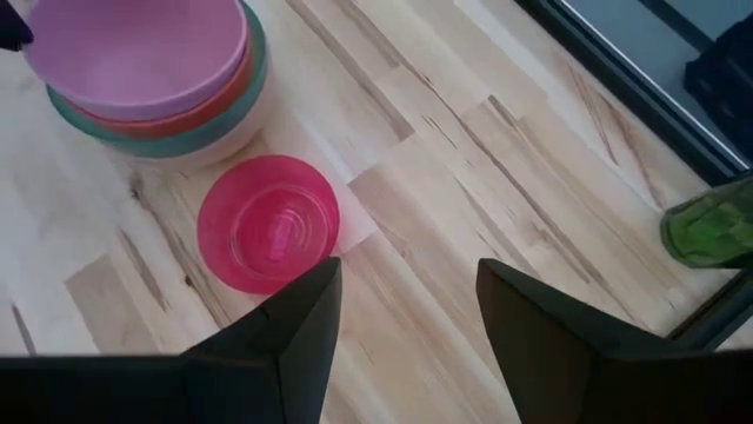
Q1. Does the end effector have to travel left to line up with the green bowl at (179, 145)?
A1. Yes

Q2. How much approach distance remains between the fingertips and the magenta bowl at (137, 57)?
A2. 216 mm

Q3. Give the two-axis move, ignoring depth, that centers the gripper on the magenta bowl at (137, 57).
A3. 193 mm left, 65 mm up

